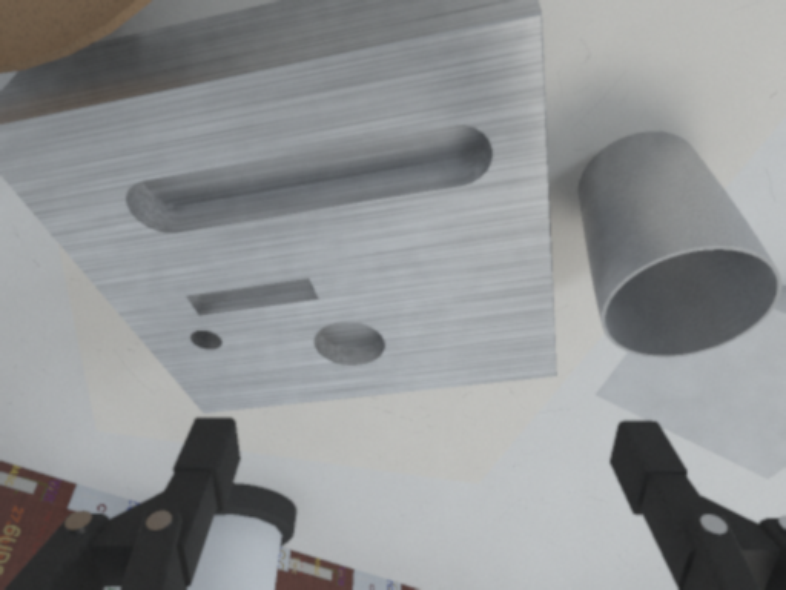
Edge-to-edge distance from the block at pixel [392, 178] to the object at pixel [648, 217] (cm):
1.3
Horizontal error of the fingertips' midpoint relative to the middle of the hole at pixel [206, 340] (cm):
11.0
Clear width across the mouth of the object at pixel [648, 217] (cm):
5.3
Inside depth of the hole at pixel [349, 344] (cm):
1.0
